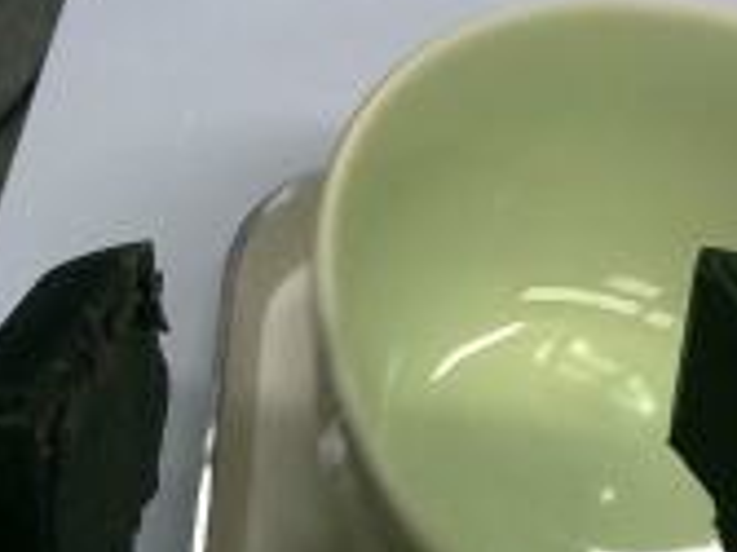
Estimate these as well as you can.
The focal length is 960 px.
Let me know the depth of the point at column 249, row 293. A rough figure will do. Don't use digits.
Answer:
one hundred seventy-eight millimetres
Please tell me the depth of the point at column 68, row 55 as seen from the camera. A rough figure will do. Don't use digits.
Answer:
two hundred fifteen millimetres
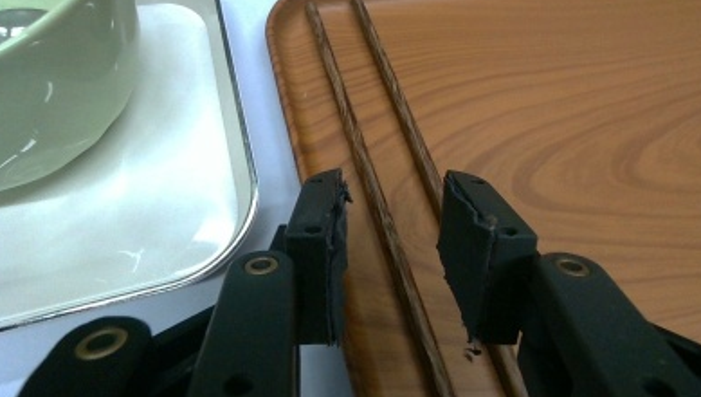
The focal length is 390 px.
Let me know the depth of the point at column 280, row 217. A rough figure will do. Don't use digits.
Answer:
one hundred forty-two millimetres
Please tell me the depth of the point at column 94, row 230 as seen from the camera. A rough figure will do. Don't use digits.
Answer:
one hundred thirty-five millimetres
